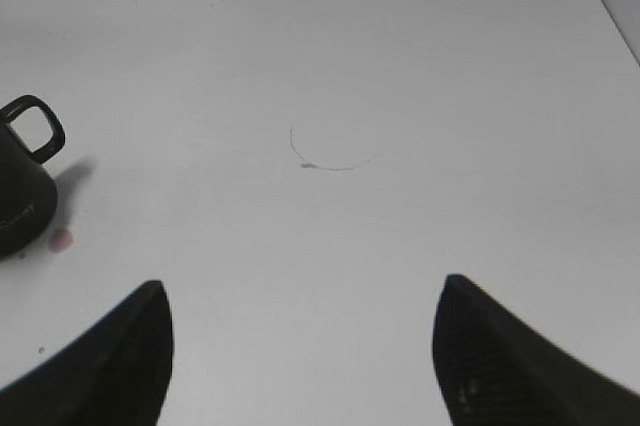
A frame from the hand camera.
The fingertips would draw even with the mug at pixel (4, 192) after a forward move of 23.0 centimeters.
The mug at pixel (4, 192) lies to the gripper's left.
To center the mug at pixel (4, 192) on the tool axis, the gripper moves 19.6 centimeters to the left and 6.1 centimeters down.
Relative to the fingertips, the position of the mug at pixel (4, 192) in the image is higher.
